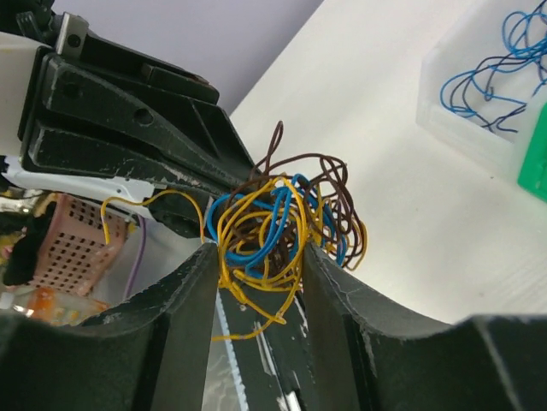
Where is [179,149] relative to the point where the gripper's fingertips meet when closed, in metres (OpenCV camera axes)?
(-0.042, -0.046, 0.037)

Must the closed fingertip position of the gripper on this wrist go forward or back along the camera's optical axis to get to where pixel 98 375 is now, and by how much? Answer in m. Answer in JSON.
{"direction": "back", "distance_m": 0.102}

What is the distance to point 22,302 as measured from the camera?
67.8 centimetres

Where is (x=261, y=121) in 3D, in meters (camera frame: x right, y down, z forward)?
(-0.021, -0.149, 0.653)

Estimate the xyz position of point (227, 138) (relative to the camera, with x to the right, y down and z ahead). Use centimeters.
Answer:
(-2.8, -4.1, 22.3)

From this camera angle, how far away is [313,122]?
548 millimetres

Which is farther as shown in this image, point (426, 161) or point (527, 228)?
point (426, 161)

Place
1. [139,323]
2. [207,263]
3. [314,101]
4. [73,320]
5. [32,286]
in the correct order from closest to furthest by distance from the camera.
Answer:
[139,323] < [207,263] < [314,101] < [73,320] < [32,286]

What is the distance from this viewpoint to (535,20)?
1.137 feet

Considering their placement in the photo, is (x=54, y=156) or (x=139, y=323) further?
(x=54, y=156)

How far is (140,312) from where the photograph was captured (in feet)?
0.256

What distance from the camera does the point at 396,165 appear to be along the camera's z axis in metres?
0.410

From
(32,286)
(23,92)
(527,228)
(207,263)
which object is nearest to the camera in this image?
(207,263)

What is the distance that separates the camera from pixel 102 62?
19.1 cm

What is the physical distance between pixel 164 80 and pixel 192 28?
531 millimetres

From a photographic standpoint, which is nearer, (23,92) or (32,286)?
(23,92)

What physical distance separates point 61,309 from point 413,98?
2.311 feet

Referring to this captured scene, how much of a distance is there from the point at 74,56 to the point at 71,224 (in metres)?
0.713

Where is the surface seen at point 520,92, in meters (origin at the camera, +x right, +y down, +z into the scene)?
(0.224, -0.103, 0.340)

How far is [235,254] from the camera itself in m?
0.166

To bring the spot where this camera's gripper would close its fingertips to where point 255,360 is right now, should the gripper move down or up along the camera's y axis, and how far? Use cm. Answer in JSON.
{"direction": "down", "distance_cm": 16.7}

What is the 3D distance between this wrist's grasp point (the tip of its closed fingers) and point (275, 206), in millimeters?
24

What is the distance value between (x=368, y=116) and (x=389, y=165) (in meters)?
0.087

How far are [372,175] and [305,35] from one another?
36.1 cm

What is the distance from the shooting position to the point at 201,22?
2.182ft

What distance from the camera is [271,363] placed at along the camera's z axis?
41.9cm

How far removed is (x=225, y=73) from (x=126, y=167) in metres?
0.602
